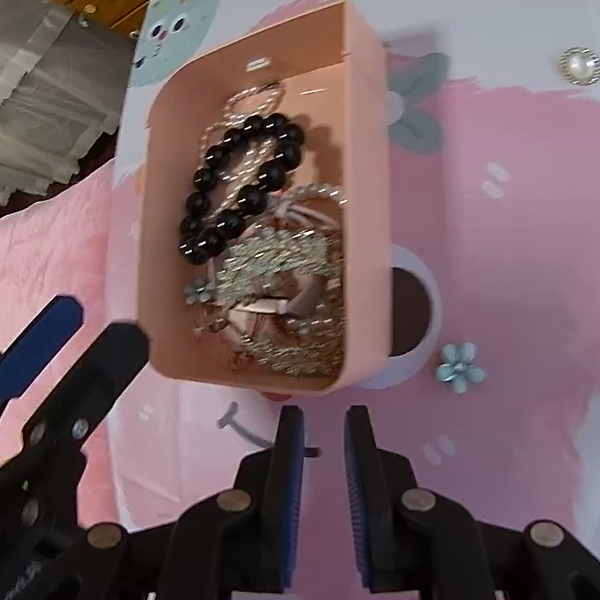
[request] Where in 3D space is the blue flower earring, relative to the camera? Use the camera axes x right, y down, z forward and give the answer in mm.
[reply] (60, 24, 179)
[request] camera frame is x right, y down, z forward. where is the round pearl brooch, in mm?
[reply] (124, -116, 151)
